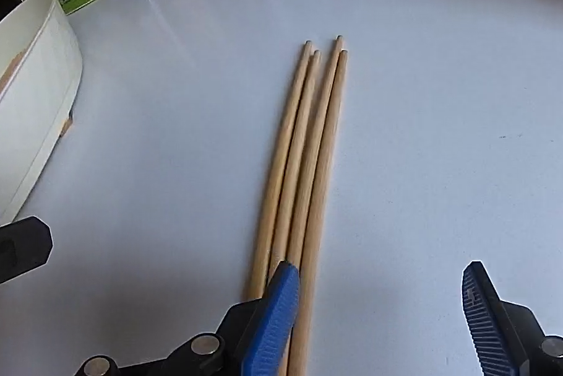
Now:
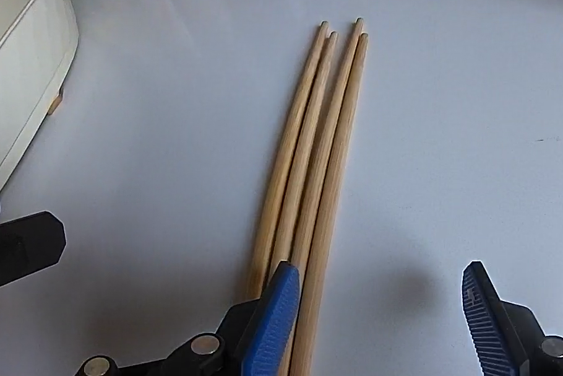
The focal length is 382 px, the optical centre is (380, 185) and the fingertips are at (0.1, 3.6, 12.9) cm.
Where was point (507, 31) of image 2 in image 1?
[476, 38]
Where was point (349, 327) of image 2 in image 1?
[344, 316]
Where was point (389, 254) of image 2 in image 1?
[378, 250]
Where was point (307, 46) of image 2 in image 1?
[295, 63]
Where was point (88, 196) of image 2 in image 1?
[98, 208]
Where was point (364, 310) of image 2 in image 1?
[358, 305]
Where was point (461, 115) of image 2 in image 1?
[434, 119]
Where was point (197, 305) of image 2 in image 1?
[205, 300]
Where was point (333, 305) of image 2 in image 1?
[326, 300]
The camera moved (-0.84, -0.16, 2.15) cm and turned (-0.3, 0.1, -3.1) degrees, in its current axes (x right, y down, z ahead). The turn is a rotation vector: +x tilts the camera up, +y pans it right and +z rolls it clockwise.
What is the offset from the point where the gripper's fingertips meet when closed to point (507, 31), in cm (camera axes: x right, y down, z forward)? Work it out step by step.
Match in image 1: (476, 38)
Lens distortion: too large to triangulate
Depth ≈ 19.7 cm
Right of the camera ≈ 7.3 cm
Down from the camera ≈ -8.8 cm
From the fingertips = (right, down, depth) - fingertips = (7.3, -8.8, 19.7) - (0.1, 3.6, 12.9) = (7.2, -12.4, 6.8) cm
Between the fingers? no
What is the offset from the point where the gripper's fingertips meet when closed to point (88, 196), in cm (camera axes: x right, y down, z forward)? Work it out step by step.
Match in image 1: (98, 208)
Lens distortion: too large to triangulate
Depth ≈ 16.6 cm
Right of the camera ≈ -16.2 cm
Down from the camera ≈ 0.6 cm
From the fingertips = (right, down, depth) - fingertips = (-16.2, 0.6, 16.6) - (0.1, 3.6, 12.9) = (-16.3, -3.0, 3.7) cm
Between the fingers? no
